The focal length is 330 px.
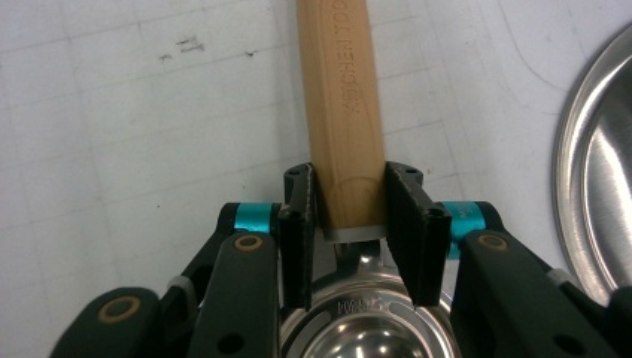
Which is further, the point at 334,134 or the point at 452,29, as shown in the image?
the point at 452,29

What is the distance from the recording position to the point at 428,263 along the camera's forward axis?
0.069 meters

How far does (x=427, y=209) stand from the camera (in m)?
0.068

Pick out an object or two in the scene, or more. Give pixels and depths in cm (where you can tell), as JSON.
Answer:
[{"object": "handle", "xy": [342, 112], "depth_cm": 9.1}, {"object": "small round metal cup", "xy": [358, 328]}]

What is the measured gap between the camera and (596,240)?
10.8 cm

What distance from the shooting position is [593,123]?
0.367 feet

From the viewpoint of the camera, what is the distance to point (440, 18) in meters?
0.114

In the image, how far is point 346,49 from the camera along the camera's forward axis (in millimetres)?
90

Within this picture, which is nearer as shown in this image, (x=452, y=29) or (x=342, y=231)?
(x=342, y=231)

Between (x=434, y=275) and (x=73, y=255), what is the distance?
10.9cm

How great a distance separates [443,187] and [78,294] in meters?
0.124

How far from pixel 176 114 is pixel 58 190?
4.5 cm

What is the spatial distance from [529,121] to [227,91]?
0.105 m

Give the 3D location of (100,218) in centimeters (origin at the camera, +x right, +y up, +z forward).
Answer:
(-7.0, -1.3, 10.5)

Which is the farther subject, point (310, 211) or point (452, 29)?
point (452, 29)

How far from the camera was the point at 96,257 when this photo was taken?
0.340ft

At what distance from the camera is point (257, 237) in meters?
0.069

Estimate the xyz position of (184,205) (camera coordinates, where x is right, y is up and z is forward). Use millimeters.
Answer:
(-43, -9, 106)
